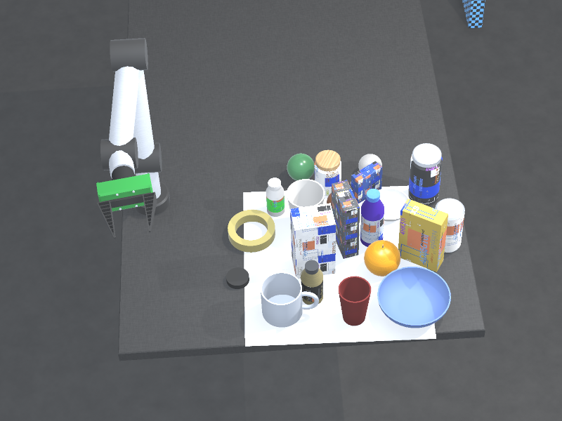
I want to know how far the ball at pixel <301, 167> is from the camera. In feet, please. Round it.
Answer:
approximately 10 ft
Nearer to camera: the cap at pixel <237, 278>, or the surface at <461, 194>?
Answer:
the cap at pixel <237, 278>
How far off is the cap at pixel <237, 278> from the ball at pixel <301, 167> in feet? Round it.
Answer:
approximately 1 ft
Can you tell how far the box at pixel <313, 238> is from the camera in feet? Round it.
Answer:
approximately 9 ft
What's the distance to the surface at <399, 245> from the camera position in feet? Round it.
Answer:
approximately 9 ft
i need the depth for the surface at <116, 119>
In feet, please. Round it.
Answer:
approximately 9 ft
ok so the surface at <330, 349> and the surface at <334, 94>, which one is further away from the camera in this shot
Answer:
the surface at <330, 349>
